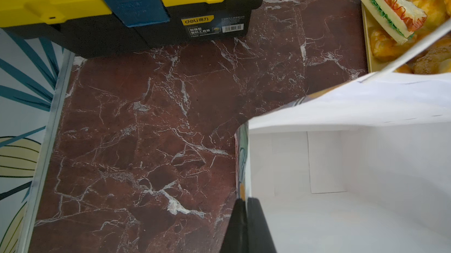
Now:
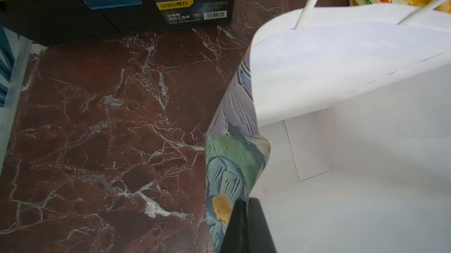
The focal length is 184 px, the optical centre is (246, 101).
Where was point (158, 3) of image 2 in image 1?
[183, 20]
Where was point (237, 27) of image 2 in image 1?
[253, 38]
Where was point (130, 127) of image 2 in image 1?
[156, 130]
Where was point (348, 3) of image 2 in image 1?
[361, 13]
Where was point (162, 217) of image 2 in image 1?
[183, 214]
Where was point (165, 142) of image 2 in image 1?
[186, 144]
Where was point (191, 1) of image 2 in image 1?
[212, 17]
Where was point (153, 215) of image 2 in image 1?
[175, 212]
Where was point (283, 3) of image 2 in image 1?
[296, 14]
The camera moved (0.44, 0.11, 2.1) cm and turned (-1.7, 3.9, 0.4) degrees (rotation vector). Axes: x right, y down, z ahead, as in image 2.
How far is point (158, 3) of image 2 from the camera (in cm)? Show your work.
In image 1: (183, 20)
Lens distortion: small, but non-square pixels can throw off triangulation
Estimated depth ≈ 26.7 cm
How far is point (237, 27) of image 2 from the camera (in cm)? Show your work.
In image 1: (253, 38)
Lens distortion: small
Corrected for the turn = (253, 38) rotated by (1.7, -3.9, -0.4) degrees = (240, 32)
Shift in y = 32 − 27 = 5 px, too small to triangulate
Estimated depth ≈ 37.3 cm
